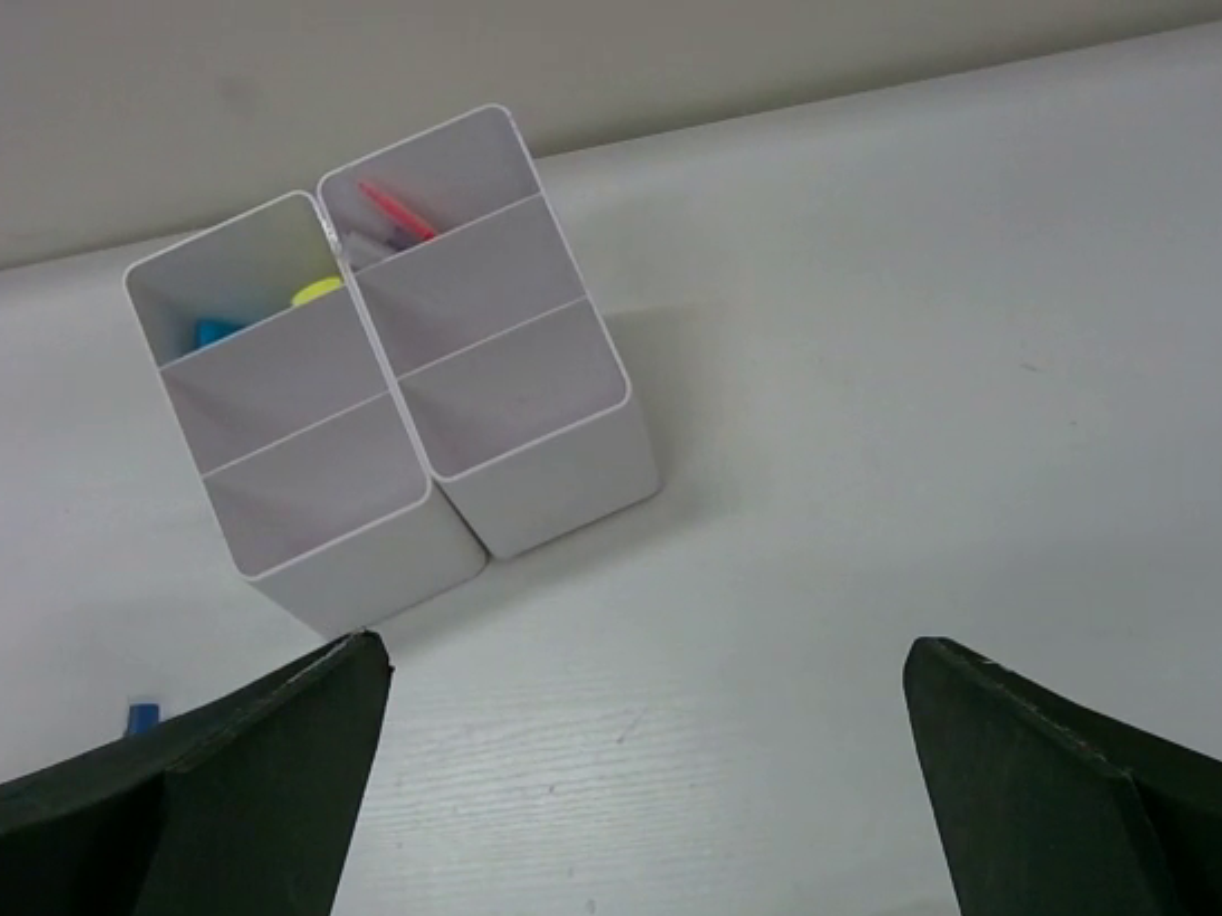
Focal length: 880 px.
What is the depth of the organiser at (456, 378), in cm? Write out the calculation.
Physical size ≈ 18.7 cm
Edges: (309, 196), (476, 571)
Size in the image = sqrt((476 - 309)^2 + (571 - 196)^2) = 411 px
Distance from the camera = focal length * physical size / size in the image = 880 * 18.7 / 411 = 40.0 cm
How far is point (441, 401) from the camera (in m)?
0.396
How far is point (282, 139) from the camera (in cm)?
58.2
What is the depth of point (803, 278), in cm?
48.7
